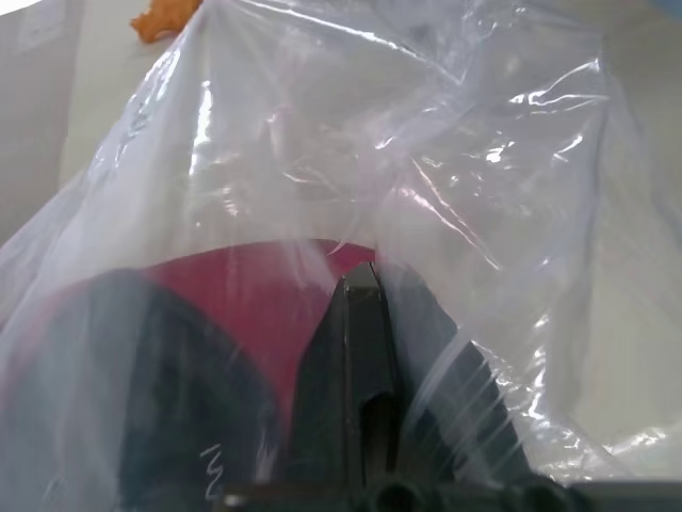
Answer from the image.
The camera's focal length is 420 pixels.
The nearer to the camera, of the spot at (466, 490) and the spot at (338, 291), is the spot at (466, 490).
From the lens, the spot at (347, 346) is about 6.8 centimeters away.
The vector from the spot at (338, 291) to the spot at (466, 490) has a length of 4.1 centimeters.
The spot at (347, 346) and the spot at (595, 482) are 3.7 centimeters apart.
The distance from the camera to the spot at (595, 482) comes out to 5.2 centimeters.
